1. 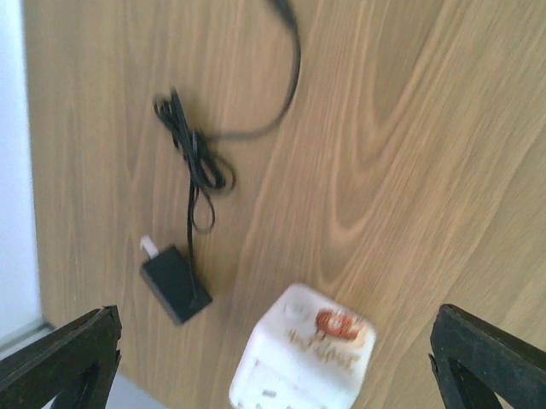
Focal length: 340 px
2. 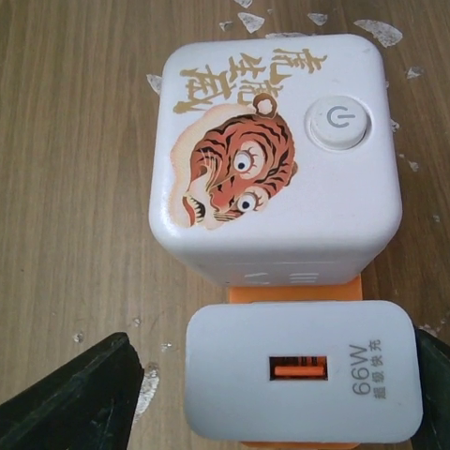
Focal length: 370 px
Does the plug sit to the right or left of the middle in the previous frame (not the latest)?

left

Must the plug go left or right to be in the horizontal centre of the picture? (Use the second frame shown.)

left

